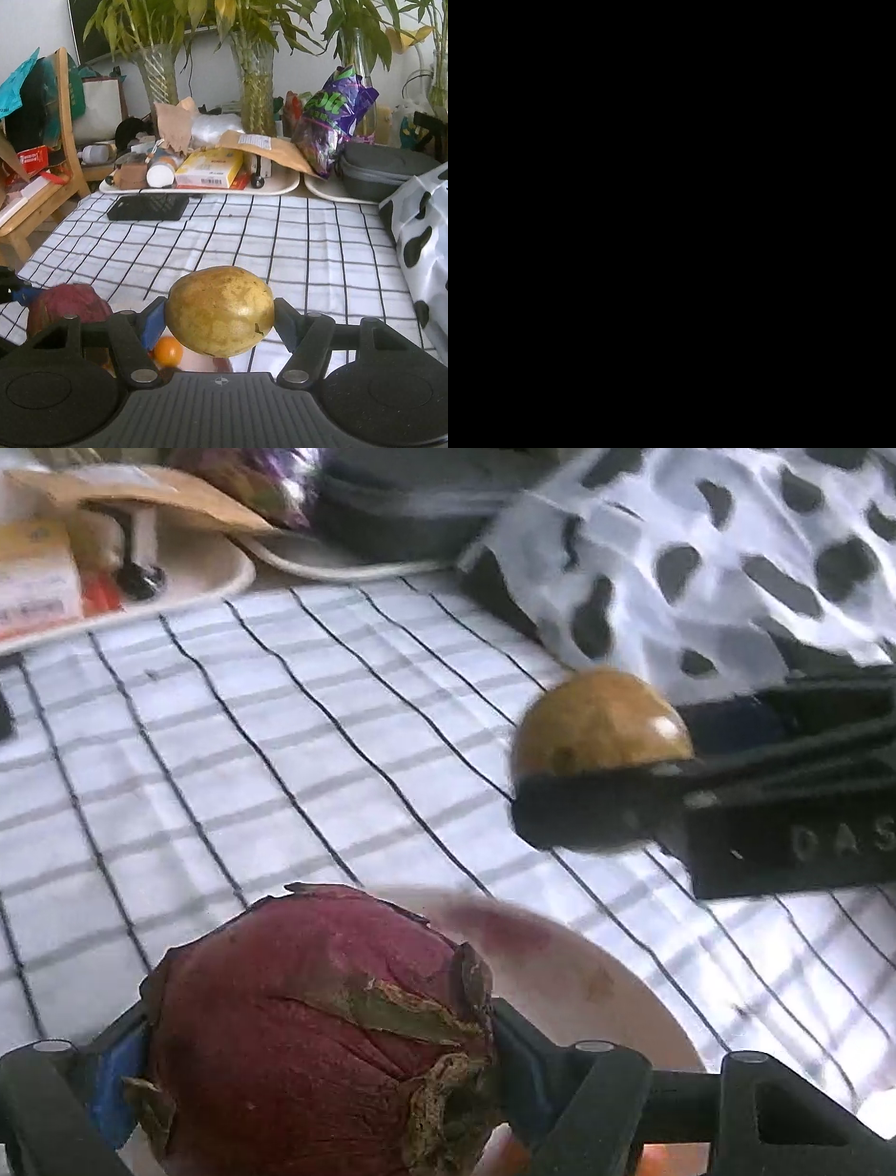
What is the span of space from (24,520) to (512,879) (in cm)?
40.7

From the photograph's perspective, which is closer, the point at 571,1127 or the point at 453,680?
the point at 571,1127

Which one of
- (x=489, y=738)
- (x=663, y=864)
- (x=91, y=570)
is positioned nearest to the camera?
(x=663, y=864)

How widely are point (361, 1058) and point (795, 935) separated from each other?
0.300m

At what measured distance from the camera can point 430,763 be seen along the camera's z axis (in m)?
0.361

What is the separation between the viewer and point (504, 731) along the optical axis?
395 millimetres

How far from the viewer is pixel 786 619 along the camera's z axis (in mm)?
438

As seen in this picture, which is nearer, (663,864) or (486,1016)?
(486,1016)

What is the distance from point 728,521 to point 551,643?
19.9 cm

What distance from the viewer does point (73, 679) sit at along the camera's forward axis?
354 millimetres

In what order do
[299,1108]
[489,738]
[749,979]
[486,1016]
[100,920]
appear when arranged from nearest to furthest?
[299,1108] → [486,1016] → [100,920] → [749,979] → [489,738]

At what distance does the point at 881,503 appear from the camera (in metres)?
0.521

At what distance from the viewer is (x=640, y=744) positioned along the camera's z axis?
18.3cm

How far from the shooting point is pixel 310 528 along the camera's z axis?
48.9 centimetres

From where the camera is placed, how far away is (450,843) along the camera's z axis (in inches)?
12.71

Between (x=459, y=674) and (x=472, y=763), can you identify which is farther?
(x=459, y=674)

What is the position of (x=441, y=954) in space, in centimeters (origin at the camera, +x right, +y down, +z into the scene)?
(-0.1, 2.5, 12.4)

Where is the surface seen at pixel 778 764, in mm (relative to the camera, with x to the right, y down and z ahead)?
(65, -10, 128)

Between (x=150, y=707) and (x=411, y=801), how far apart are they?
0.148 m

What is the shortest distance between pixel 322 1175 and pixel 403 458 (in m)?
0.526

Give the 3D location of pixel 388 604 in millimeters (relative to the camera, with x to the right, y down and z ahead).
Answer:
(-38, -145, 478)

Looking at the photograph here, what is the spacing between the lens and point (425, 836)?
0.324 m

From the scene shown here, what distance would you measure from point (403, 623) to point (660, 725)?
0.305 metres
